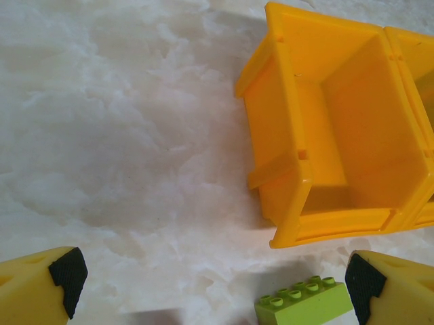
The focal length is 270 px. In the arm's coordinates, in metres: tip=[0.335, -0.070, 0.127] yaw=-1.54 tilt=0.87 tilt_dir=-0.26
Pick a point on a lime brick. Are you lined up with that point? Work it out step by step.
Lime brick: at (305, 301)
Going straight down, the gripper lands at: (162, 263)
Gap right in the picture ≈ 0.097 m
Gap up in the picture ≈ -0.025 m
Picture right, in the arm's axes = (cos(yaw), sin(yaw)) = (cos(-1.54), sin(-1.54)) = (0.031, -1.000)
Picture up, in the arm's axes = (-sin(yaw), cos(yaw)) = (1.000, 0.031)
Move = gap right · picture right + gap up · picture up = 0.097 · (0.031, -1.000) + (-0.025) · (1.000, 0.031) = (-0.022, -0.098) m
Goal = tip + move = (0.335, -0.070) + (-0.022, -0.098) = (0.313, -0.168) m
Length of the move = √((-0.022)² + (-0.098)²) = 0.100 m
Lined up (within 0.02 m)? 0.100 ≥ 0.02, so no
